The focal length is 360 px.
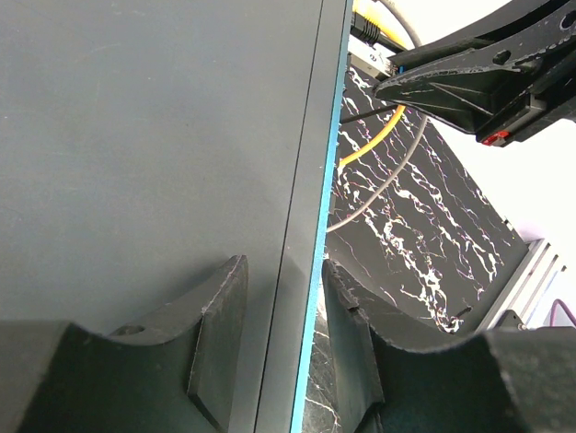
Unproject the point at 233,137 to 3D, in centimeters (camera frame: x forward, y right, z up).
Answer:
(17.3, -2.6, 3.8)

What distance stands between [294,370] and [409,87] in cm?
19.5

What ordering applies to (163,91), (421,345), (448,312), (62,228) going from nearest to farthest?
(421,345) < (62,228) < (163,91) < (448,312)

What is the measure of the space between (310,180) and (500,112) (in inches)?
5.70

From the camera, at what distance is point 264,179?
17.3 cm

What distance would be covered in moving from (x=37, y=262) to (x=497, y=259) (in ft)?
2.471

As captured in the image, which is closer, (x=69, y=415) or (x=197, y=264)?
(x=69, y=415)

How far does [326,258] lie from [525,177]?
48.6 centimetres

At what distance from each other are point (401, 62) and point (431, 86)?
27 millimetres

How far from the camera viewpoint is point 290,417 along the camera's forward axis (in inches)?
5.90

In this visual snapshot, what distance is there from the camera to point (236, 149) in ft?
0.564

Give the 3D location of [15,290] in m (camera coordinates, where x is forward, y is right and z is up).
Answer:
(0.126, -0.097, -0.026)

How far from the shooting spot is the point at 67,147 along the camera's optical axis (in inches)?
5.68

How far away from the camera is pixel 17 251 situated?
0.129 metres

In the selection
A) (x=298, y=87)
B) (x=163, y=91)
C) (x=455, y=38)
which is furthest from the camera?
(x=455, y=38)

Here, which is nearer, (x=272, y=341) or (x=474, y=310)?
(x=272, y=341)

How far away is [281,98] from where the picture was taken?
18.9cm

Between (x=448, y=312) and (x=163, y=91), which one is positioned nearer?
(x=163, y=91)

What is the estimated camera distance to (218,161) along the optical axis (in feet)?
0.548

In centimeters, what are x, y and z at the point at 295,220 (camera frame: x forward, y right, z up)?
(17.4, 0.4, -0.2)

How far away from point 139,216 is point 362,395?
0.114m

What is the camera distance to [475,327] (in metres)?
0.624

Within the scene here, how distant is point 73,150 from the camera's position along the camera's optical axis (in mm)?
145
